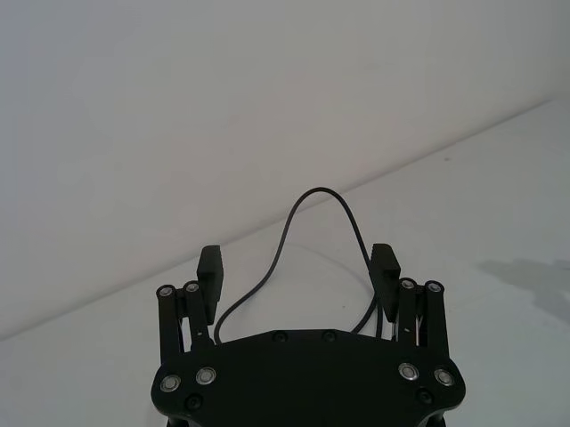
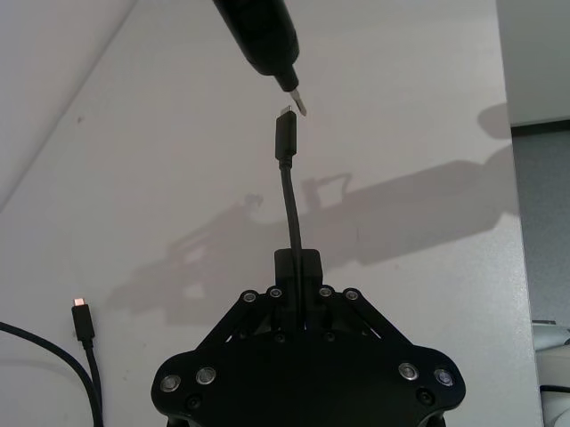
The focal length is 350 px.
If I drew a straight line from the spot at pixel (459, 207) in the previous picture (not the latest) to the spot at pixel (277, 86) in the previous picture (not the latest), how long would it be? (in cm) 27.0 centimetres
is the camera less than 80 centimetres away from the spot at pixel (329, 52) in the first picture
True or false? true
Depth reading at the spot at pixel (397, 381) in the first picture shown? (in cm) 9.8 centimetres
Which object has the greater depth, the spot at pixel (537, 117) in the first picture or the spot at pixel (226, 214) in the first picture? the spot at pixel (537, 117) in the first picture
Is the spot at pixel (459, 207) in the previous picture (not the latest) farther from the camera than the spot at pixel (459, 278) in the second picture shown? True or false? true
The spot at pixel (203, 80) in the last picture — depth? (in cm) 45.9 centimetres
